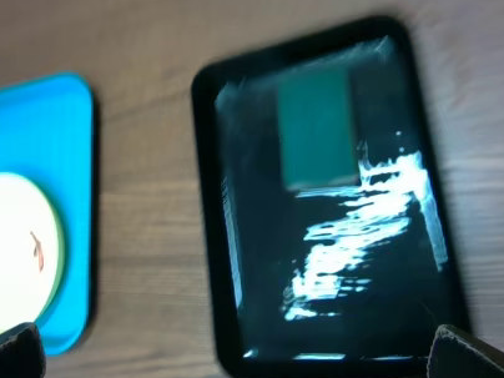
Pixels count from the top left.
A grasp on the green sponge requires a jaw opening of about 57 mm.
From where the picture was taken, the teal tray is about 483 mm away.
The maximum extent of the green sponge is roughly 97 mm.
